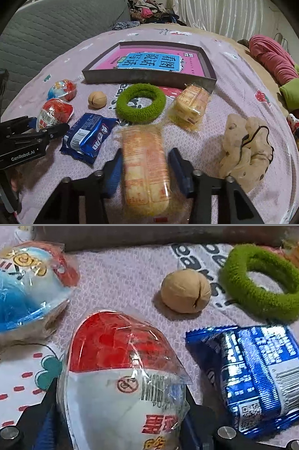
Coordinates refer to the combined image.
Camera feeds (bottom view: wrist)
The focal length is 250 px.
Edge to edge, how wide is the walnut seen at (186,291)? I'd say 3.4 cm.
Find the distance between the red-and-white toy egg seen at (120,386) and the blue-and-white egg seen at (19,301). Close to 6.7 cm.
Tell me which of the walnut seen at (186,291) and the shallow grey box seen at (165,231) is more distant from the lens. The shallow grey box is the farther one.
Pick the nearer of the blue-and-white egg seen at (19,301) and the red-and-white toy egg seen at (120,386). I'd say the red-and-white toy egg.
